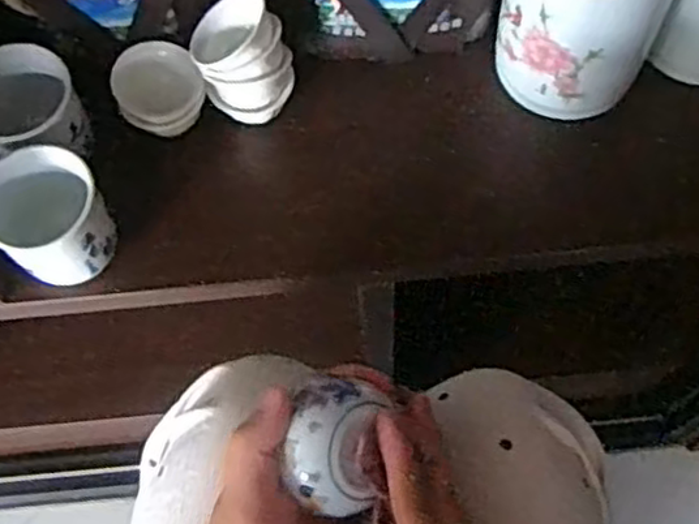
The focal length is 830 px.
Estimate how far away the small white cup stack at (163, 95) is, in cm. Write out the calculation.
Edges: (157, 40), (157, 136)
True span ≈ 6.1 cm
Span in pixels = 136 - 40 = 96 px
Distance = focal length × true span / span in pixels = 830 × 6.1 / 96 = 52.7 cm
